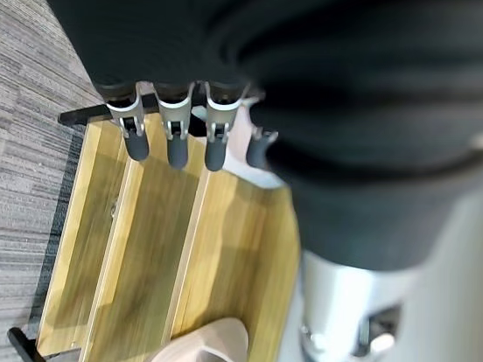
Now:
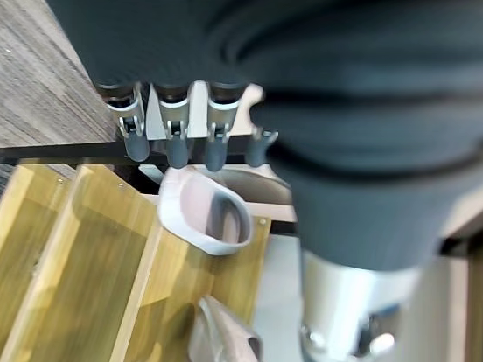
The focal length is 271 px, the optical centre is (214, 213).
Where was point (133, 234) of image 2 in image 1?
[189, 176]
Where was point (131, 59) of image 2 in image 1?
on the gripper
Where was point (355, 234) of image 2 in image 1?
on the gripper
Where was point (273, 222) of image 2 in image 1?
hidden
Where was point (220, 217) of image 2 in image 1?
hidden
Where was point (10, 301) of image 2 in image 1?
[99, 237]
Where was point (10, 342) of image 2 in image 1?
[104, 263]
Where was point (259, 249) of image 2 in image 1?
hidden
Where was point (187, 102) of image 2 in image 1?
on the gripper
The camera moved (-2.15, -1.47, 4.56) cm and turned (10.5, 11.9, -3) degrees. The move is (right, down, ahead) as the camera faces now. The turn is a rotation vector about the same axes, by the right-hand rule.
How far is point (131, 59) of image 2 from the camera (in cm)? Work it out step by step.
In image 1: it moves with the camera, so can't triangulate
Estimated depth ≈ 6.9 cm
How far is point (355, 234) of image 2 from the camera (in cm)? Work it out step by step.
In image 1: it moves with the camera, so can't triangulate
Estimated depth ≈ 6.4 cm
